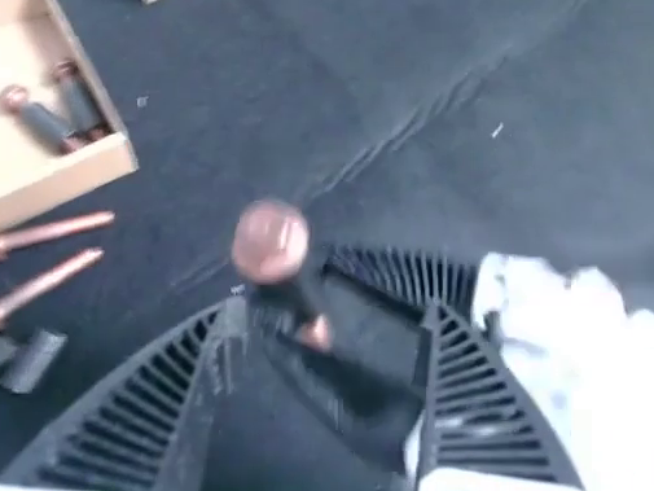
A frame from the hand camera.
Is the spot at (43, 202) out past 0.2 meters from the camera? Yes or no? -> Yes
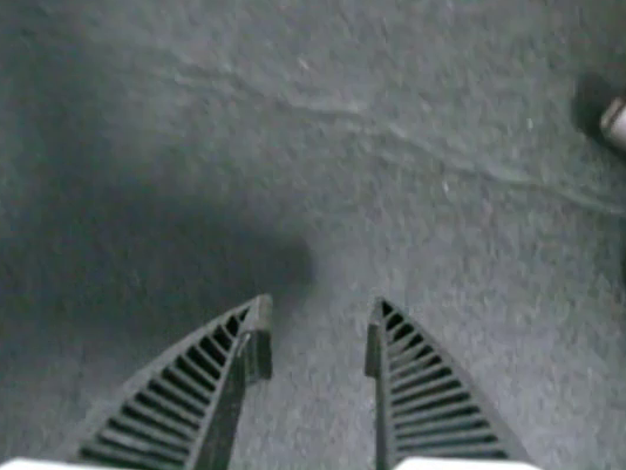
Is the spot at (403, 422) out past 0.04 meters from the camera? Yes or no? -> Yes
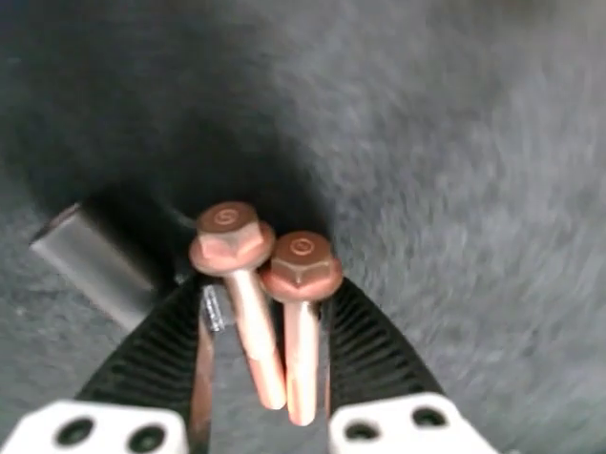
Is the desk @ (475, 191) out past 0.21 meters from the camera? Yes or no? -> No
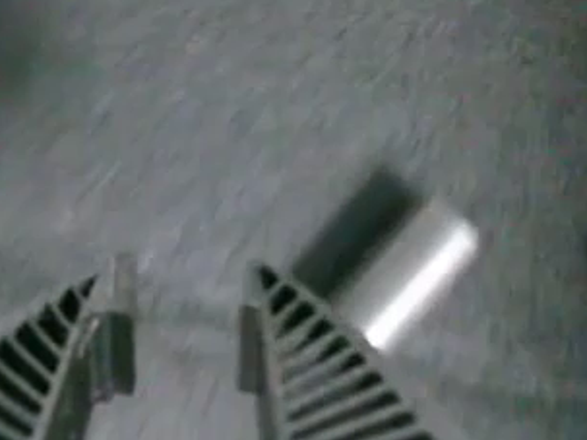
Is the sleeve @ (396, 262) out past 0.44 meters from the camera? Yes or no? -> No
